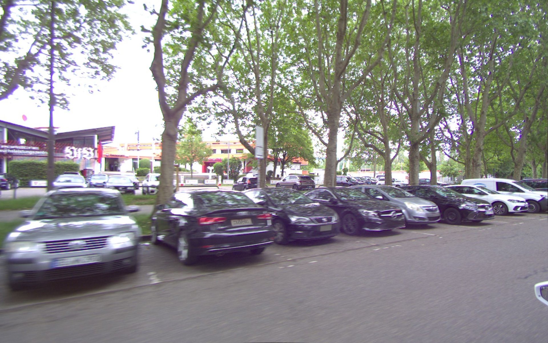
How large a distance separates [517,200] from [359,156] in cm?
4589

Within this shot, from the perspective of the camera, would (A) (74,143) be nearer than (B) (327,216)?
No

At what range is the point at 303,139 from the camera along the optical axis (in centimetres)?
4059

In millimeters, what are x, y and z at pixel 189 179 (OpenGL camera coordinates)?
(-11145, -717, -36362)

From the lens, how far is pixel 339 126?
104 feet

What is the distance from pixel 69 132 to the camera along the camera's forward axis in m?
32.5

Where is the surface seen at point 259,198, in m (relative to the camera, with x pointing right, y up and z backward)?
(-0.32, -0.46, -5.37)

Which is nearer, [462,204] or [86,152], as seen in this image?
[462,204]

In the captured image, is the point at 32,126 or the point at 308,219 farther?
the point at 32,126

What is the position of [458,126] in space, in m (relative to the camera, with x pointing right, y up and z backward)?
(23.06, 5.76, -35.52)

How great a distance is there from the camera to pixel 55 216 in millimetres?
4664

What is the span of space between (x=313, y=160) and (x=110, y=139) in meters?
34.3

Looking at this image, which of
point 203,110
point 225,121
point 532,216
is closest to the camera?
point 532,216

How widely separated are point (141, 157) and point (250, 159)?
2304 centimetres

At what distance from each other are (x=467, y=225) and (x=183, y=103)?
404 inches

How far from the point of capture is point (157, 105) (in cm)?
970

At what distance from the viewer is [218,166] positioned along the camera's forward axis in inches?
1694

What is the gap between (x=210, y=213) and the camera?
16.0 feet

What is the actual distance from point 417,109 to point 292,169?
4346cm

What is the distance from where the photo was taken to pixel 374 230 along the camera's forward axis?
8568 mm

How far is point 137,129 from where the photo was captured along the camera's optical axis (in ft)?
139

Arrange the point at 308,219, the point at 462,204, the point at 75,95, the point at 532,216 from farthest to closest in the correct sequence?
the point at 75,95, the point at 532,216, the point at 462,204, the point at 308,219

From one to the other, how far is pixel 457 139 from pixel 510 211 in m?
24.6
